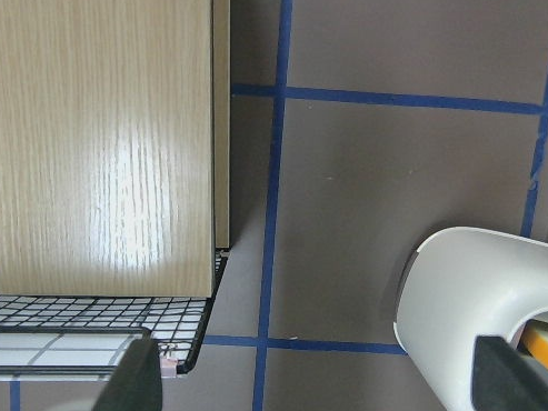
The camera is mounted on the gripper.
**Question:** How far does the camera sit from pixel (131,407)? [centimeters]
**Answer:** 11.5cm

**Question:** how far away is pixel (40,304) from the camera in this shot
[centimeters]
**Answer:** 39.1cm

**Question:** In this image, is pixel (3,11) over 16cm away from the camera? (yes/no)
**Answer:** yes

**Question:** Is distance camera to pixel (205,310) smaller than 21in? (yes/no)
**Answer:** yes

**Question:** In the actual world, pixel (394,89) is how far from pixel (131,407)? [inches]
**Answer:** 16.2in

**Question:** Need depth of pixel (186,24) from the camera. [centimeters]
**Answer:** 37.2cm

